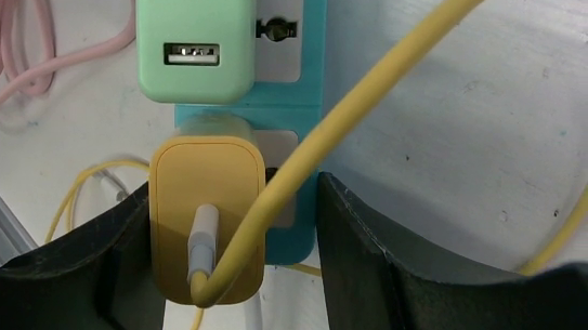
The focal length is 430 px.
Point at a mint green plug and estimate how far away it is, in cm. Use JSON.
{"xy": [194, 11], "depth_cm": 9.9}
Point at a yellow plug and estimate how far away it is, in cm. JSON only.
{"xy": [179, 179], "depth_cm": 10.6}
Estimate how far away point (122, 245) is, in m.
0.085
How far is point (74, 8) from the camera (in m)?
0.266
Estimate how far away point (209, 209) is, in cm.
10.5
